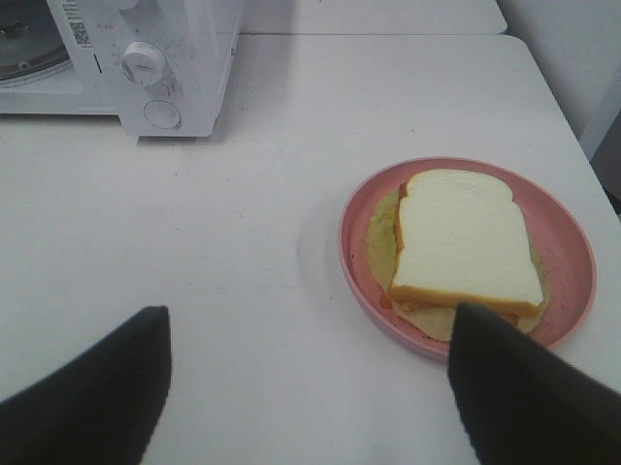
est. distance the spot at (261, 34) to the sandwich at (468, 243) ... 46.6 centimeters
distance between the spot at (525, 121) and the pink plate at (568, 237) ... 19.4 centimeters
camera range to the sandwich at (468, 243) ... 37.9 centimeters
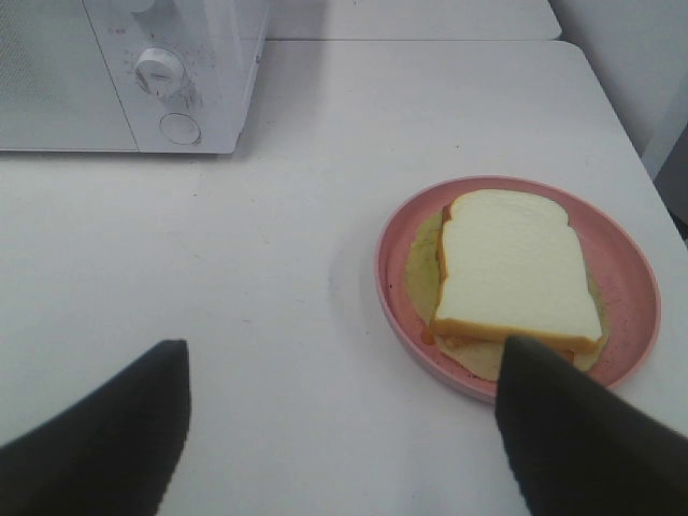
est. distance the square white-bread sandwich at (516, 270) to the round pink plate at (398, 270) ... 9.2 centimeters
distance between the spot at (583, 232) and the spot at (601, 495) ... 40.1 centimeters
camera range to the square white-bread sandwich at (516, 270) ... 38.0 centimeters
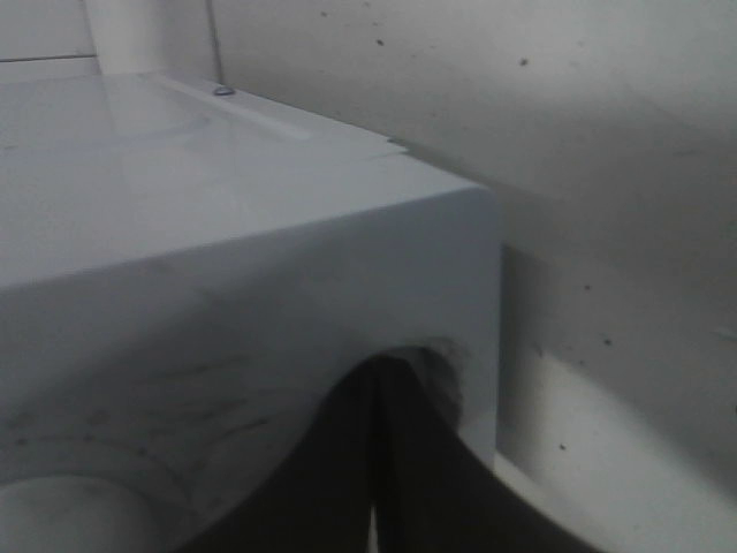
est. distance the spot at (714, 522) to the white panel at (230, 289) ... 9.8 centimeters
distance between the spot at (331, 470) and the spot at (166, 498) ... 3.5 centimeters
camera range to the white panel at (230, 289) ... 9.0 centimeters
